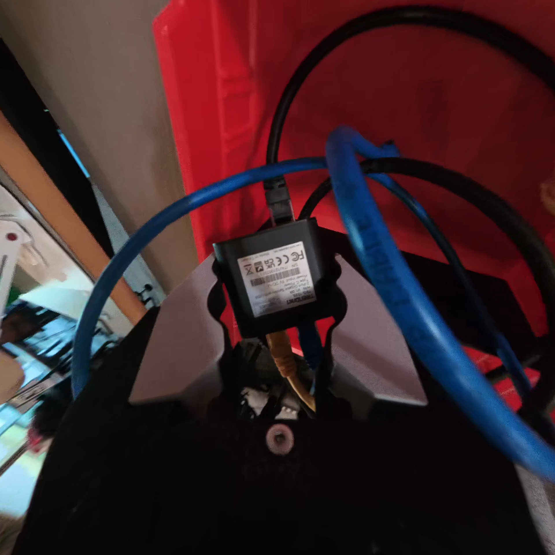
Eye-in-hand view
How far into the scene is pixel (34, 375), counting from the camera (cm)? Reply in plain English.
Pixel (34, 375) has a depth from the camera of 319.6 centimetres.

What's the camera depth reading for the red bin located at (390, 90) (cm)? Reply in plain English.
From where the picture was taken, the red bin located at (390, 90) is about 13.6 centimetres away.

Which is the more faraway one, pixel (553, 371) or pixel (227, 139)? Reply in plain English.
Between pixel (553, 371) and pixel (227, 139), the greater distance from the camera belongs to pixel (227, 139).

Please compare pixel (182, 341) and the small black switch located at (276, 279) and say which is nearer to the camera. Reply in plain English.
Between pixel (182, 341) and the small black switch located at (276, 279), the one more in the foreground is pixel (182, 341).

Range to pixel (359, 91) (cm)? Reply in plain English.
The range from the camera to pixel (359, 91) is 14.2 centimetres.

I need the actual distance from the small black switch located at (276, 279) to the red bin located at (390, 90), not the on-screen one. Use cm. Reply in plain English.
Taking depth into account, the small black switch located at (276, 279) and the red bin located at (390, 90) are 13.1 centimetres apart.

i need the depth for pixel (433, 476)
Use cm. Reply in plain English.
From the look of it, pixel (433, 476) is 4.4 centimetres from the camera.

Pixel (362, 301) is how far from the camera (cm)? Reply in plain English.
From where the picture was taken, pixel (362, 301) is about 9.3 centimetres away.

